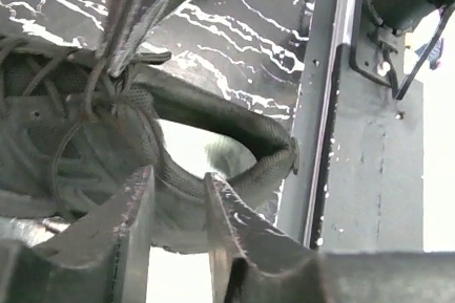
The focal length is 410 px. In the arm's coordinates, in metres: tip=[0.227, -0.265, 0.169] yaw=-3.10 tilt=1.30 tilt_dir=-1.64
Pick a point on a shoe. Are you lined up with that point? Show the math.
Shoe: at (13, 126)
Going straight down, the gripper lands at: (100, 238)
Offset right in the image ≈ -0.064 m
Offset up in the image ≈ 0.043 m
Image right, in the arm's axes = (cos(yaw), sin(yaw)) = (cos(-3.10), sin(-3.10)) = (-0.999, -0.042)
Image up, in the arm's axes = (-sin(yaw), cos(yaw)) = (0.042, -0.999)
Move = offset right · image right + offset up · image up = -0.064 · (-0.999, -0.042) + 0.043 · (0.042, -0.999) = (0.066, -0.040) m
New position = tip + move = (0.227, -0.265) + (0.066, -0.040) = (0.293, -0.305) m
Length of the move = √(0.066² + (-0.040)²) = 0.077 m
Lined up (within 0.02 m)? 0.077 ≥ 0.02, so no
